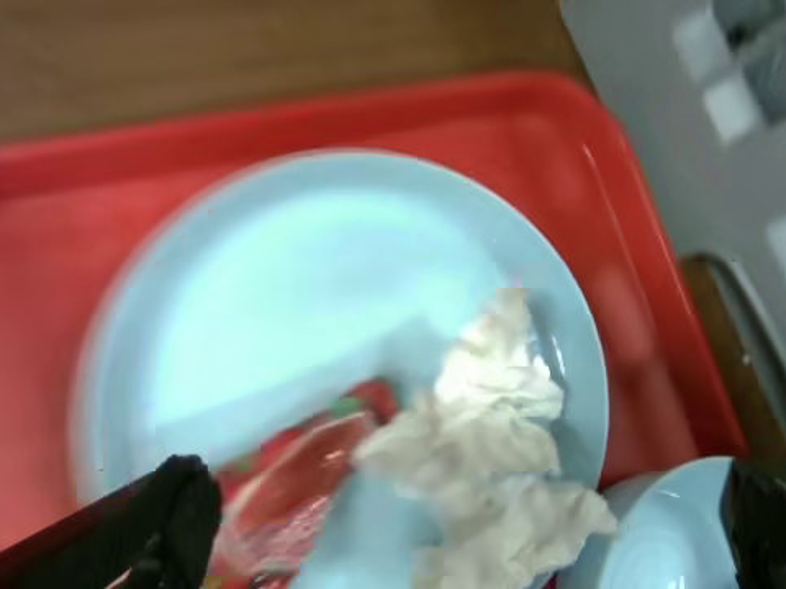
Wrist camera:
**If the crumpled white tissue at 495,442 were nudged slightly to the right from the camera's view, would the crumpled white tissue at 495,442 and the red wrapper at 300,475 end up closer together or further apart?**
further apart

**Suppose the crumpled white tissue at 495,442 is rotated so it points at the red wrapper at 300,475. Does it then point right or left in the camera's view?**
left

